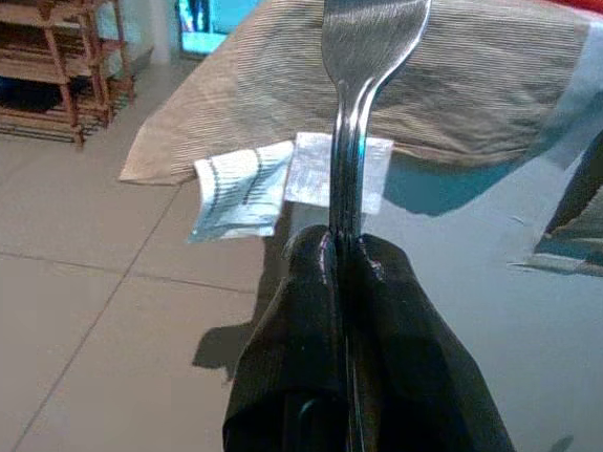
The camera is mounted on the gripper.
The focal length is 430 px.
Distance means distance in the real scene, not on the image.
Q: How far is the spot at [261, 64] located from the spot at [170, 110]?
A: Roughly 6.8 cm
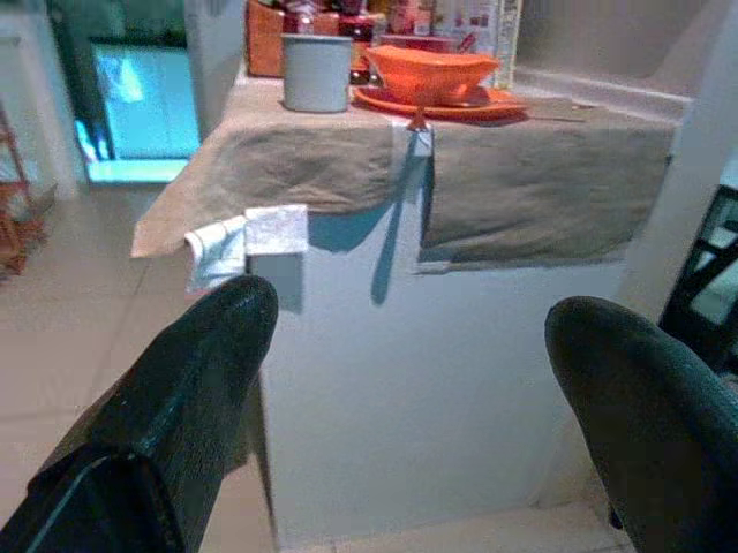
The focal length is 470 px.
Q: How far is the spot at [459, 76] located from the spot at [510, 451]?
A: Roughly 68.5 cm
